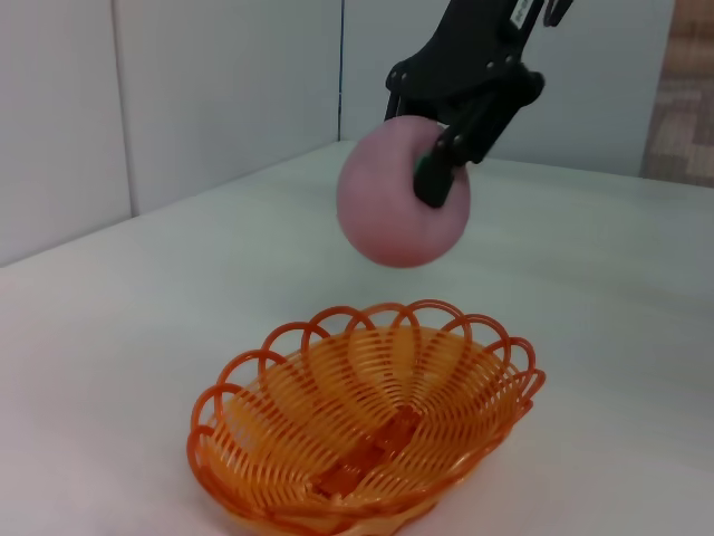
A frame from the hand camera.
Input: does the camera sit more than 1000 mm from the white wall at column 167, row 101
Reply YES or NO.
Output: NO
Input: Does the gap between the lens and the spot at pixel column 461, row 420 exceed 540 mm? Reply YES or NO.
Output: NO
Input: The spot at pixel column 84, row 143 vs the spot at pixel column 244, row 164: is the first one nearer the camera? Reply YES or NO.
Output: YES
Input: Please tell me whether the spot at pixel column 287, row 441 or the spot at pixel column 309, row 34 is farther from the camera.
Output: spot at pixel column 309, row 34
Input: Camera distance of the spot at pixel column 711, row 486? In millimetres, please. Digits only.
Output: 299
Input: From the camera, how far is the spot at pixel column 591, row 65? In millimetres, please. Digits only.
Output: 756
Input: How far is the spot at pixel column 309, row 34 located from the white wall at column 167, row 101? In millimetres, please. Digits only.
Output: 241
